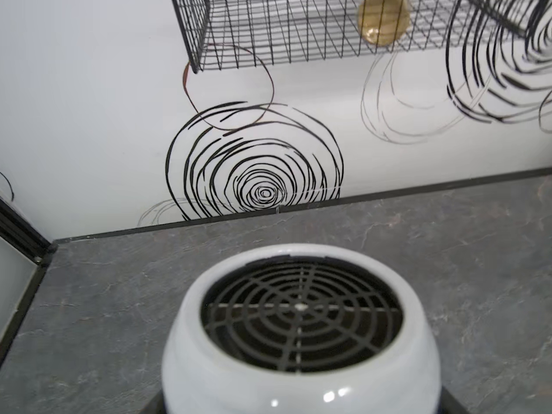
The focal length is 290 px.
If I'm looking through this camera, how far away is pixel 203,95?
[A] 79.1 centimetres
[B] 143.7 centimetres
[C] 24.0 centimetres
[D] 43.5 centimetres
[D] 43.5 centimetres
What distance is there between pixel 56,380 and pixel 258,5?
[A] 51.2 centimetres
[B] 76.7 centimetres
[A] 51.2 centimetres
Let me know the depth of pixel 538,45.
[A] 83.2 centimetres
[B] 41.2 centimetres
[B] 41.2 centimetres
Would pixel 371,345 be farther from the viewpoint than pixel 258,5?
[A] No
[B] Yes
[A] No
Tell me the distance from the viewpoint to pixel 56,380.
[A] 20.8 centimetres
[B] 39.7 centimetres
[B] 39.7 centimetres
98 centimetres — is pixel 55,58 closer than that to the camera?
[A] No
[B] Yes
[B] Yes
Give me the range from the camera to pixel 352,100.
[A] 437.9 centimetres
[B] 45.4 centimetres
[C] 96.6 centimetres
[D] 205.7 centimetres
[B] 45.4 centimetres
